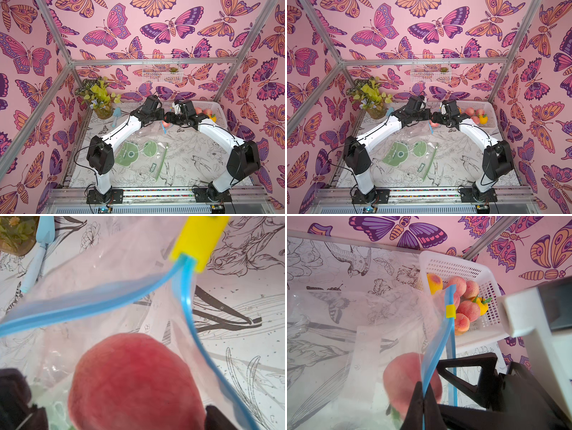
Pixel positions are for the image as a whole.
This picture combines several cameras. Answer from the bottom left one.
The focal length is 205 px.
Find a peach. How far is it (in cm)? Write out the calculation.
Pixel: (135, 407)
Endpoints: (68, 411), (205, 411)
Apparent span = 205 - 68 = 137 px
Physical span ~ 6.1 cm
Depth = focal length * physical span / apparent span = 205 * 6.1 / 137 = 9.1 cm
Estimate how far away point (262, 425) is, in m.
0.214
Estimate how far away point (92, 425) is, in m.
0.084
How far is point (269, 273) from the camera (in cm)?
23.1
